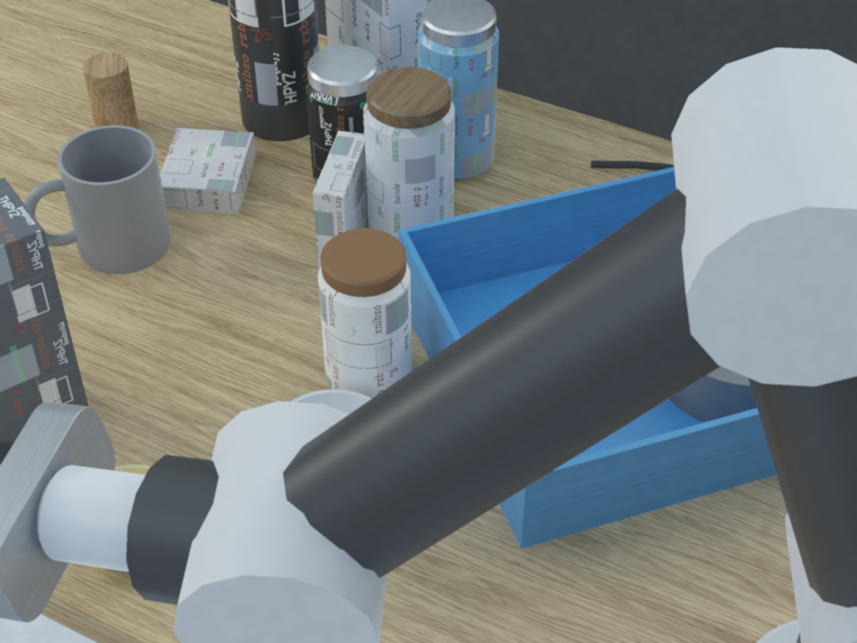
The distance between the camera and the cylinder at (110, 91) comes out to 1242 millimetres.
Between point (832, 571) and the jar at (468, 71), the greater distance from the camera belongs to the jar at (468, 71).
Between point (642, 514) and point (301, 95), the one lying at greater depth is point (301, 95).
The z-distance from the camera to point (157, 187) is 1131 millimetres.
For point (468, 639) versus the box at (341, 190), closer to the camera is point (468, 639).
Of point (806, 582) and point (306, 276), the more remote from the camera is point (306, 276).
